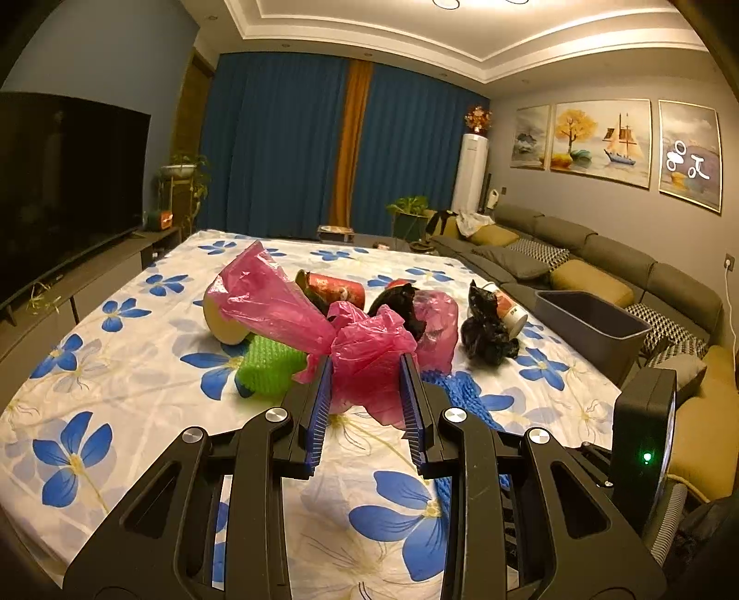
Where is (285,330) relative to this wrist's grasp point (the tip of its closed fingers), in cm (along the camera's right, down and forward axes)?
(-3.9, -1.7, 0.1)

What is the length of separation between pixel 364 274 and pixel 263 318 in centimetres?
45.4

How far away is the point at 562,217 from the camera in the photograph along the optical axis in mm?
2139

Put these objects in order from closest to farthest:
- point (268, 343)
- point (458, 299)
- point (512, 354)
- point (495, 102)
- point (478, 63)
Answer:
point (268, 343) → point (512, 354) → point (458, 299) → point (478, 63) → point (495, 102)

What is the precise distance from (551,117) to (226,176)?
148.01 inches

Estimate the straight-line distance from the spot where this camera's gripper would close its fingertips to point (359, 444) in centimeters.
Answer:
10.9

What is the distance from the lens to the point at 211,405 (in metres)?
0.20

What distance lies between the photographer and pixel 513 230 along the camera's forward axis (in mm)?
2592

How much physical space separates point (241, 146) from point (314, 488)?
11.655 ft

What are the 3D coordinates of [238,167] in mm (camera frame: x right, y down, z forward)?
(-1540, -1523, 2887)

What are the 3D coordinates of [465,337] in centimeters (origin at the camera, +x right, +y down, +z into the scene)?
(13.3, 5.8, 36.2)

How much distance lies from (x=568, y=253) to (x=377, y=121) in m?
2.61

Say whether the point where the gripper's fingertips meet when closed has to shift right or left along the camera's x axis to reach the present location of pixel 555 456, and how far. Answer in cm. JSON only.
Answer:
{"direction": "right", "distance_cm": 4.9}

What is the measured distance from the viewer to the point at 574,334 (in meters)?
0.39

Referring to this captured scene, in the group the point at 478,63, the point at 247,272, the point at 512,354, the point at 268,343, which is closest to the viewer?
the point at 247,272

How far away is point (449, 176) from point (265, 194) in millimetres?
2373

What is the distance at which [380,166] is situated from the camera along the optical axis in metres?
3.25

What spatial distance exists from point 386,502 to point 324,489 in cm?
4.3

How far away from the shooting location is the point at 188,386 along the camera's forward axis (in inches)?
8.50

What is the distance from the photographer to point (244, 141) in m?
2.77

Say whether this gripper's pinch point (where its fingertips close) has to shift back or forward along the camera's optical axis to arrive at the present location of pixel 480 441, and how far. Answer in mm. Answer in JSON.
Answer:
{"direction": "back", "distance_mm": 68}

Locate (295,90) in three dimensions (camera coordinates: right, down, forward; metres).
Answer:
(-0.849, -2.429, 2.643)

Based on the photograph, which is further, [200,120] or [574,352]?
[200,120]

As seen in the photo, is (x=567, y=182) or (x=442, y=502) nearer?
(x=442, y=502)

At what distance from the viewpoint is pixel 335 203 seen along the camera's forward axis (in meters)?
3.33

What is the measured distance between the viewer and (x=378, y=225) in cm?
355.4

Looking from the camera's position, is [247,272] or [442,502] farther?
[442,502]
